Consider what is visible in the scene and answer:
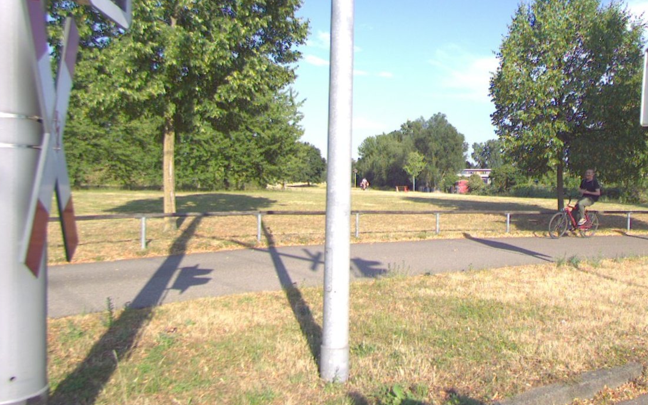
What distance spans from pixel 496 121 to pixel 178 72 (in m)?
11.9

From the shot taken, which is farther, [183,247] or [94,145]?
[94,145]

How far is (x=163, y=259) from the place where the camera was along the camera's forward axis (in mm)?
10823

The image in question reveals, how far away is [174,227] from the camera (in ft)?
45.8

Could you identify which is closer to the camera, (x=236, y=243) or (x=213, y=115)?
(x=236, y=243)

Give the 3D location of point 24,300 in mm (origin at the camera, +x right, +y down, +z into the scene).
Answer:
(-3578, 1134, 7567)

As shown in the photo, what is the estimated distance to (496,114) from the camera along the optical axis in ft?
67.4

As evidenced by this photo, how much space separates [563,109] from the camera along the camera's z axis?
18.7m

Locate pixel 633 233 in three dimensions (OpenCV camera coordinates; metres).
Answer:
(9.17, 0.88, 16.35)

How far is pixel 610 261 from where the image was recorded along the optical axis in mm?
10535

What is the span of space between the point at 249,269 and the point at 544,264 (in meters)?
5.14

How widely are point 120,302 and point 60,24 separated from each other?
4.61 metres

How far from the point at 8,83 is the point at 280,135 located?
17087 mm

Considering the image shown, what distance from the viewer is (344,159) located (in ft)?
13.8

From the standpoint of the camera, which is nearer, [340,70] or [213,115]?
[340,70]

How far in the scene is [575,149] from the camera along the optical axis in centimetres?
1735

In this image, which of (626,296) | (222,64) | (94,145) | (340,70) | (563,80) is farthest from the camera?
(94,145)

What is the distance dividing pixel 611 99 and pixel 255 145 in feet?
84.1

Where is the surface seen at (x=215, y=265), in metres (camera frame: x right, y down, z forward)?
(-1.77, 1.01, 10.06)

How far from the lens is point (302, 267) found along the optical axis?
9.78 metres

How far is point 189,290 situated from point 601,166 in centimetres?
1389

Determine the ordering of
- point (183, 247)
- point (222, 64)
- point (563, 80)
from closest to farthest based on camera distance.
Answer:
point (183, 247)
point (222, 64)
point (563, 80)

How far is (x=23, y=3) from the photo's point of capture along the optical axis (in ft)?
8.85
